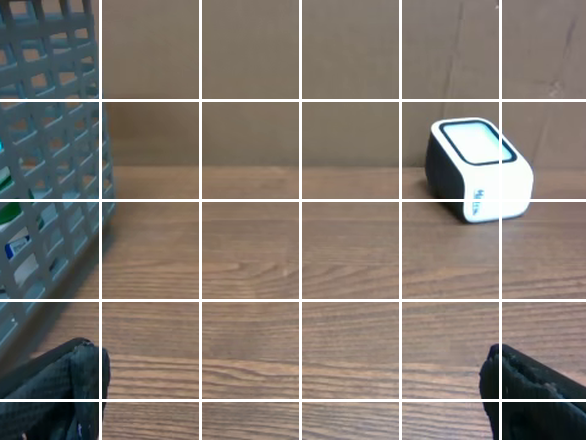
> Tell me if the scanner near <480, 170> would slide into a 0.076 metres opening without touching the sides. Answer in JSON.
{"estimate": false}
